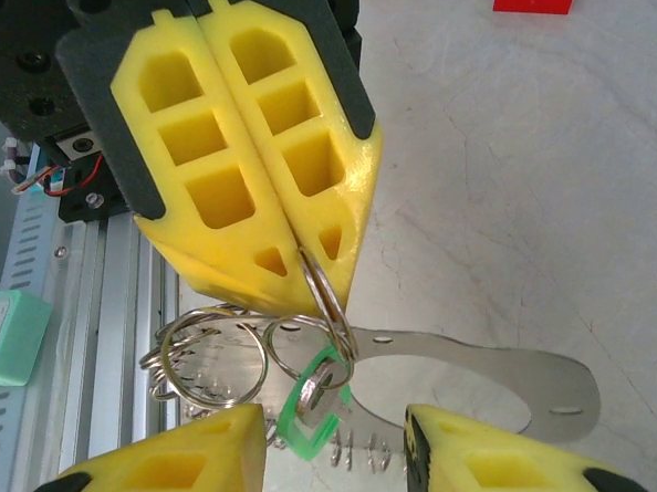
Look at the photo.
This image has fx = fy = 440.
Input: From where this photo was taken, how far away is the teal clock?
Output: 0.289 m
Input: How far across, left or right, is the teal clock from the jaws?
Output: 0.212 m to the left
